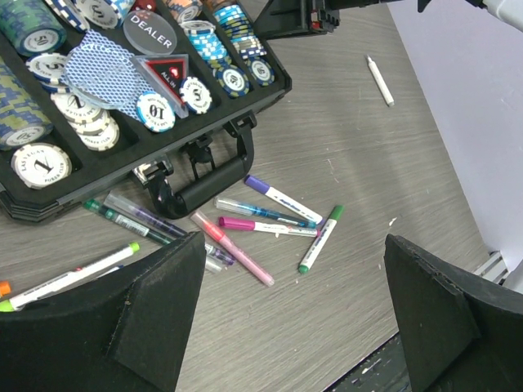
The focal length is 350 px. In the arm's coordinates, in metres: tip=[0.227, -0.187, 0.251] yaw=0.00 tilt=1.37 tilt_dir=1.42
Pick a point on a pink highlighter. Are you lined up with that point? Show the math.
Pink highlighter: pixel (199, 220)
Going straight down, the gripper lands at: (141, 306)
Error right in the image ~ 0.039 m
Error up in the image ~ 0.090 m
Image right, in the arm's axes = (cos(yaw), sin(yaw)) = (cos(0.00), sin(0.00)) = (1.000, 0.000)
Image up, in the arm's axes = (-sin(yaw), cos(yaw)) = (0.000, 1.000)
Move = error right * image right + error up * image up = 0.039 * (1.000, 0.000) + 0.090 * (0.000, 1.000) = (0.039, 0.090) m
New position = tip + move = (0.227, -0.187) + (0.039, 0.090) = (0.266, -0.097) m
Length of the move = sqrt(0.039**2 + 0.090**2) = 0.098 m
Lined up (within 0.02 m)? 0.098 >= 0.02, so no
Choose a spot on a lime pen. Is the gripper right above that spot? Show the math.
Lime pen: pixel (310, 256)
Going straight down, the gripper lands at: (141, 306)
Error right in the image ~ 0.188 m
Error up in the image ~ 0.077 m
Image right, in the arm's axes = (cos(yaw), sin(yaw)) = (cos(0.00), sin(0.00)) = (1.000, 0.000)
Image up, in the arm's axes = (-sin(yaw), cos(yaw)) = (0.000, 1.000)
Move = error right * image right + error up * image up = 0.188 * (1.000, 0.000) + 0.077 * (0.000, 1.000) = (0.188, 0.077) m
New position = tip + move = (0.227, -0.187) + (0.188, 0.077) = (0.415, -0.110) m
Length of the move = sqrt(0.188**2 + 0.077**2) = 0.203 m
Lined up (within 0.02 m)? 0.203 >= 0.02, so no
